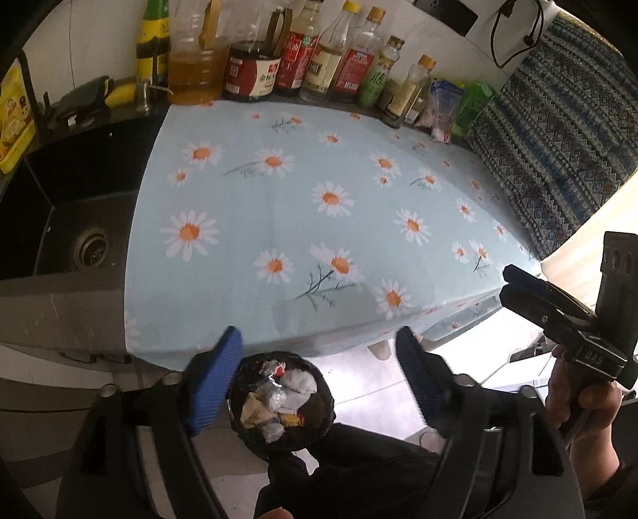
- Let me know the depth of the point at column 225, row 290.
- Approximately 230 millimeters.
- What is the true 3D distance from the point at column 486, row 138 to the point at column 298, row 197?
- Approximately 731 millimeters.
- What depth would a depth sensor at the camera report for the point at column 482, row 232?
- Approximately 428 millimeters.
